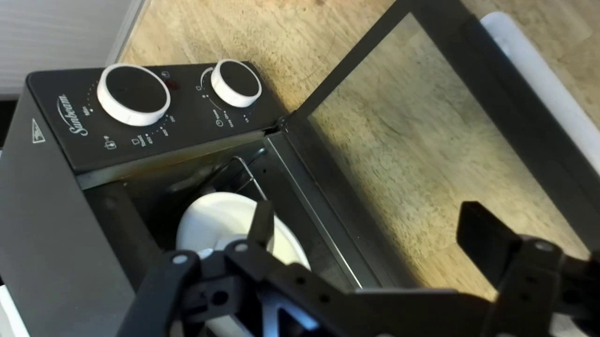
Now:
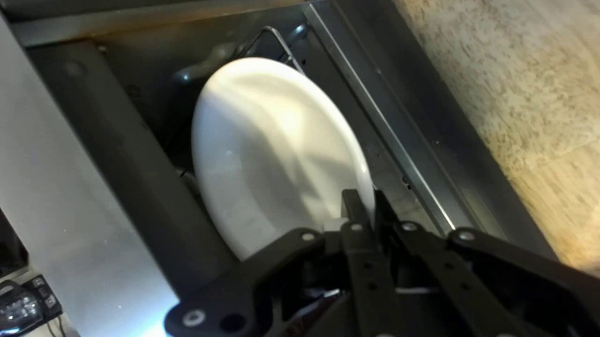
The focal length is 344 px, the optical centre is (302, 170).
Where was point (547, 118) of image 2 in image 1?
[430, 223]
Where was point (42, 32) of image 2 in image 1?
[92, 180]
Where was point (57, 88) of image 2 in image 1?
[100, 216]
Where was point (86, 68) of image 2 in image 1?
[117, 200]
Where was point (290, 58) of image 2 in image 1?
[252, 179]
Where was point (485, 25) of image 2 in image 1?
[386, 158]
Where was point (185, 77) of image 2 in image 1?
[175, 189]
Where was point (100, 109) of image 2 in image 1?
[124, 227]
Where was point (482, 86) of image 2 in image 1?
[388, 198]
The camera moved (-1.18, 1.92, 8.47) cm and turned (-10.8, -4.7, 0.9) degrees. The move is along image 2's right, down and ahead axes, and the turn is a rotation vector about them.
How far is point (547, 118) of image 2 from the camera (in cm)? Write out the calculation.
Same point in image 1: (430, 223)
Lens distortion: small
Corrected for the turn = (430, 223) rotated by (10.8, 4.7, -0.9) degrees = (462, 156)
Shift in x = 462 - 547 = -85 px
Pixels from centre = 462 - 302 = 160 px
Depth = (focal length × move right - pixels from centre × move ahead) / shift = (344 × (-1.18) - 160 × 8.47) / (-85) = (-405.92 - 1355.2) / (-85) = -1761.12 / (-85) = 20.7 cm
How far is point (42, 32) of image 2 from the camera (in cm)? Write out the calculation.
Same point in image 1: (92, 180)
Lens distortion: small
Corrected for the turn = (92, 180) rotated by (10.8, 4.7, -0.9) degrees = (127, 119)
Shift in y = 119 - 32 = 87 px
Pixels from centre = 119 - 170 = -51 px
Depth = (focal length × move down - pixels from centre × move ahead) / shift = (344 × 1.92 - (-51) × 8.47) / 87 = (660.48 - (-431.97)) / 87 = 1092.45 / 87 = 12.6 cm
